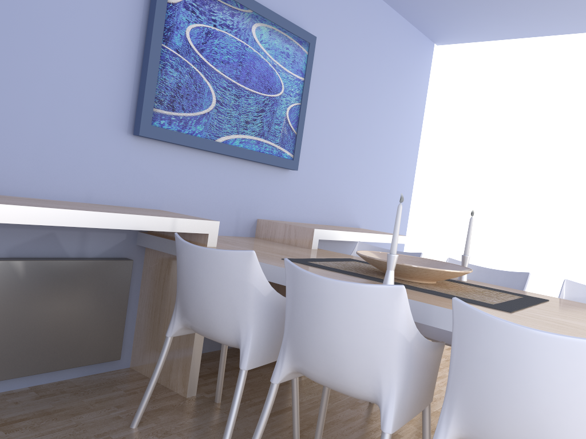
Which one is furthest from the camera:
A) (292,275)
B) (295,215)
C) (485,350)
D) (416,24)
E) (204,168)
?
(416,24)

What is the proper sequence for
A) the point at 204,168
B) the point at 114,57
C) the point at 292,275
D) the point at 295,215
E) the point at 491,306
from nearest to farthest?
1. the point at 292,275
2. the point at 491,306
3. the point at 114,57
4. the point at 204,168
5. the point at 295,215

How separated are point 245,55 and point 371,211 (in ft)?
6.48

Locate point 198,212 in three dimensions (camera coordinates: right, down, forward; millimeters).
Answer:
(-536, -37, 2888)

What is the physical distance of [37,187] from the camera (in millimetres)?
2170

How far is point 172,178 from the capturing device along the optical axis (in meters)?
2.71

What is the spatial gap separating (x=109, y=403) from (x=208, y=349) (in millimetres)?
933

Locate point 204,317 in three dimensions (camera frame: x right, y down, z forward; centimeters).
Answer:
(-33, 37, 189)

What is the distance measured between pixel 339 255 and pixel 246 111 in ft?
3.29

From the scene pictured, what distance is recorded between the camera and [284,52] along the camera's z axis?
3.17m

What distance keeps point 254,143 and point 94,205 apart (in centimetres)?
111

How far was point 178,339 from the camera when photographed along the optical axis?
2.43m

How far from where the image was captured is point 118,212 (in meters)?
2.03

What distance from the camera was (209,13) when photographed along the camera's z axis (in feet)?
8.77

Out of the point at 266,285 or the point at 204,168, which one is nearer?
the point at 266,285

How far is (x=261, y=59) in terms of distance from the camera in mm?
3021

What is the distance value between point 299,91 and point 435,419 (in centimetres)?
211

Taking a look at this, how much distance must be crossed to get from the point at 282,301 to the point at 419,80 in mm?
3515

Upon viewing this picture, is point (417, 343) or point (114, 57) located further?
point (114, 57)

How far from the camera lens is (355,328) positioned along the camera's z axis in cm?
147

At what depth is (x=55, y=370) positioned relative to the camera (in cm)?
226

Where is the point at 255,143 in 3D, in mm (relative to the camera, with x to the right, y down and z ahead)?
(-227, -463, 3074)
